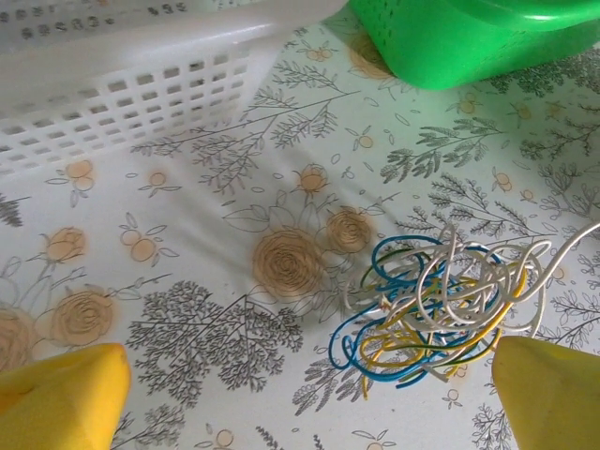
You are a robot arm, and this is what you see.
[request] what is distance of the surface at x=251, y=43 to the camera
(a) 0.01 m
(b) 0.03 m
(c) 0.15 m
(d) 0.07 m
[reply] c
[request] Range to the surface at x=467, y=428?
(a) 0.44 m
(b) 0.12 m
(c) 0.19 m
(d) 0.29 m
[reply] c
[request] Depth estimate for the surface at x=356, y=102, please.
(a) 0.25 m
(b) 0.45 m
[reply] a
[request] Along the viewing direction, how far away is the surface at x=320, y=291?
(a) 0.20 m
(b) 0.40 m
[reply] a
[request] Tell me the distance from the viewpoint to the surface at x=478, y=220.
(a) 0.45 m
(b) 0.23 m
[reply] b
[request] Going by depth from the camera, is the surface at x=91, y=172 the nearer one relative to the surface at x=311, y=431?
(a) Yes
(b) No
[reply] b
[request] Q: distance between the surface at x=320, y=291 and the surface at x=311, y=431?
(a) 0.07 m
(b) 0.04 m
(c) 0.01 m
(d) 0.02 m
[reply] a
[request] Report the point-to-point distance between the surface at x=467, y=428 and the surface at x=478, y=220.
(a) 0.22 m
(b) 0.12 m
[reply] b
